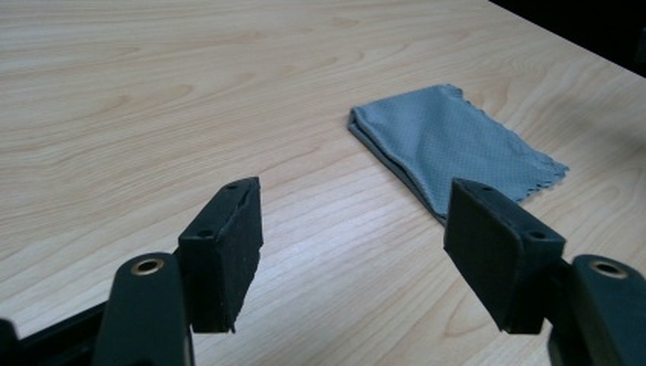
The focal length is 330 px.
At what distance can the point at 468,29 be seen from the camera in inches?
16.65

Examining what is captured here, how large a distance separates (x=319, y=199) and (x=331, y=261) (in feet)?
0.130

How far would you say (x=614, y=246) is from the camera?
20.5 centimetres

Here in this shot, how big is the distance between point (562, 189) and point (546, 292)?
210 mm

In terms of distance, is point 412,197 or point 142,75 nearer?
point 412,197

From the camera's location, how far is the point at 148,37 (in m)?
0.274

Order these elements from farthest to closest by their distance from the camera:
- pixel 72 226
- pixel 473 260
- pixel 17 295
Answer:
1. pixel 72 226
2. pixel 17 295
3. pixel 473 260

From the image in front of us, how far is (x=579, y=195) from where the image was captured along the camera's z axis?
9.18 inches

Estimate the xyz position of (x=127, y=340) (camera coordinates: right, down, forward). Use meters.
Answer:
(-0.028, 0.022, 0.047)

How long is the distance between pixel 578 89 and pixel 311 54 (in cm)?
29.3

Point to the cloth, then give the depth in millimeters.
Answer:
(450, 144), 240 millimeters

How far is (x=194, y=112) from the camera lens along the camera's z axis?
0.723ft

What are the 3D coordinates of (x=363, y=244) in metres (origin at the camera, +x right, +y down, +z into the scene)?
(0.021, 0.032, 0.174)

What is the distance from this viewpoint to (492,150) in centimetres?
24.5

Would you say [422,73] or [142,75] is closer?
[142,75]

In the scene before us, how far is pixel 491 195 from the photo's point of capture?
0.283 ft

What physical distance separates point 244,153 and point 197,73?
0.306 feet

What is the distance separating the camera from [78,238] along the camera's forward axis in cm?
14.8
